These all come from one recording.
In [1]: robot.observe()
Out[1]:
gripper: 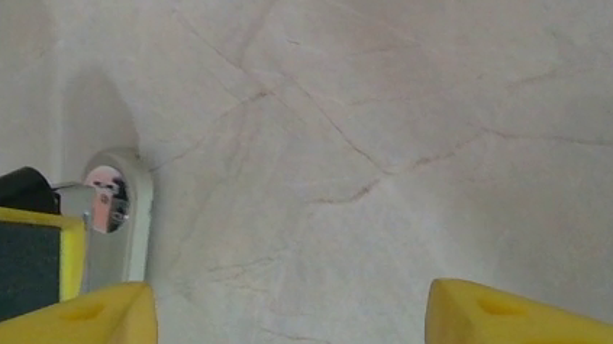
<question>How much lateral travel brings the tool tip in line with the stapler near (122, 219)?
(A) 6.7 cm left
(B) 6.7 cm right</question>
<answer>A</answer>
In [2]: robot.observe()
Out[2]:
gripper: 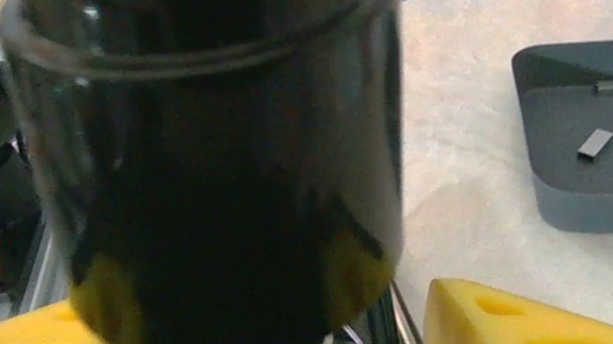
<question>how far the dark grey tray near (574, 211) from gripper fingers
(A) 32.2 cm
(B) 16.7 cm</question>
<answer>A</answer>
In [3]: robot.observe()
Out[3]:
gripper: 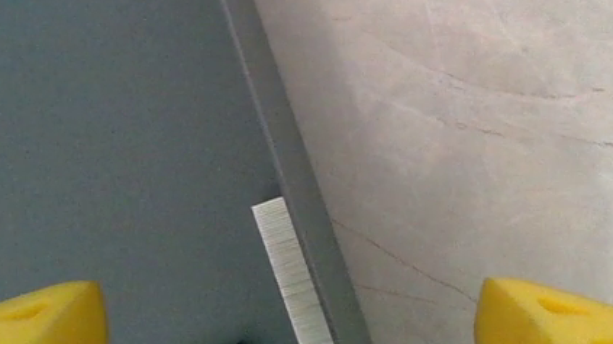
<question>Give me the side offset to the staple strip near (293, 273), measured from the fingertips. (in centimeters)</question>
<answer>0.2 cm right</answer>
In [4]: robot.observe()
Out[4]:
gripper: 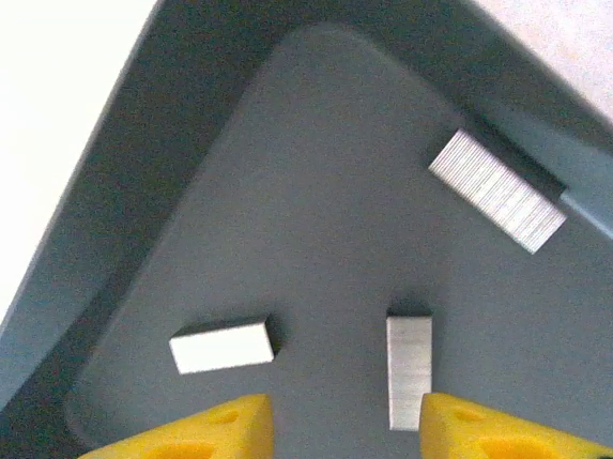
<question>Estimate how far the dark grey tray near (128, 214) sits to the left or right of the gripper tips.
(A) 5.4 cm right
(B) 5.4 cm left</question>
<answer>B</answer>
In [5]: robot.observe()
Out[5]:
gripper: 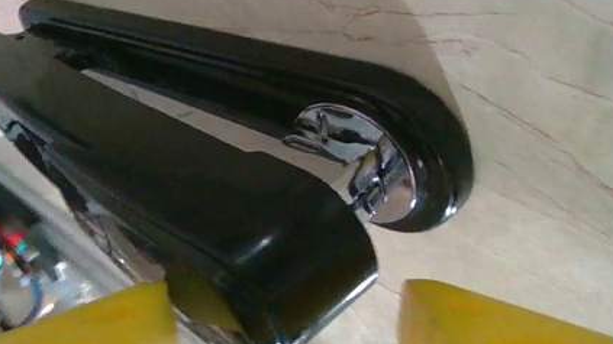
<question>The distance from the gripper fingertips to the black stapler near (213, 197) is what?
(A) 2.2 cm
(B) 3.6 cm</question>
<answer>A</answer>
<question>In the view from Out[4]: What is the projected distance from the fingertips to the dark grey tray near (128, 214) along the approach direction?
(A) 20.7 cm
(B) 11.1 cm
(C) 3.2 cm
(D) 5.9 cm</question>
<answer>C</answer>
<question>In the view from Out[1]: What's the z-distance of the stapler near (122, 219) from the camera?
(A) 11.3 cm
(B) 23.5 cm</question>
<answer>B</answer>
